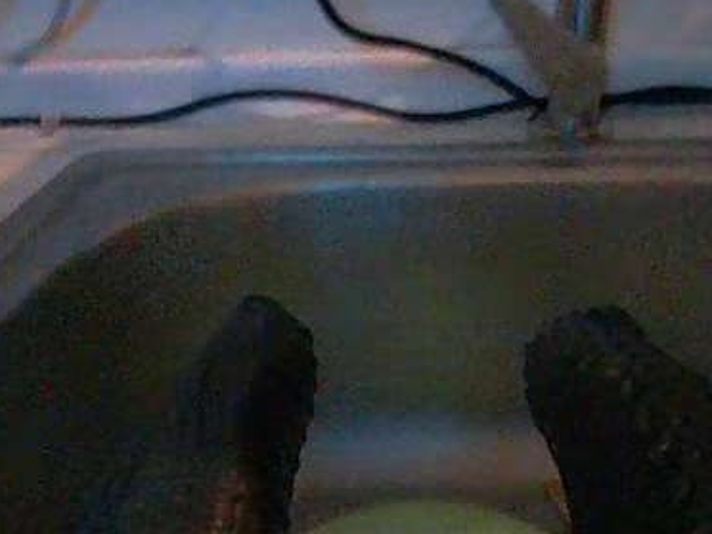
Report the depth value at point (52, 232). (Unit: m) About 0.333m.
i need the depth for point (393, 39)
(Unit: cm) About 43.1cm.
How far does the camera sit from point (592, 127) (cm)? About 39.6cm.
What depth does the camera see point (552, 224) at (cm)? About 38.0cm.
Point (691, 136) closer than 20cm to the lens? Nope.
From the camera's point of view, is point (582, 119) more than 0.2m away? Yep.
